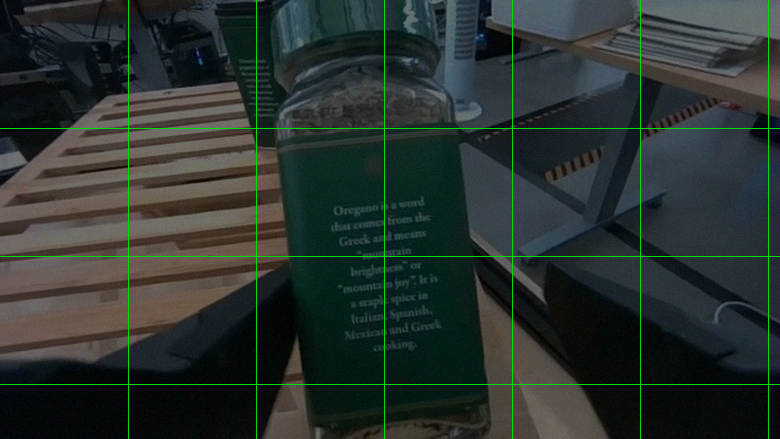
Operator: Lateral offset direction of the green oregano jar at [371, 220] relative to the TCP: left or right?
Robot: left
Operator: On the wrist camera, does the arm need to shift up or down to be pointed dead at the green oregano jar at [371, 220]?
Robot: up
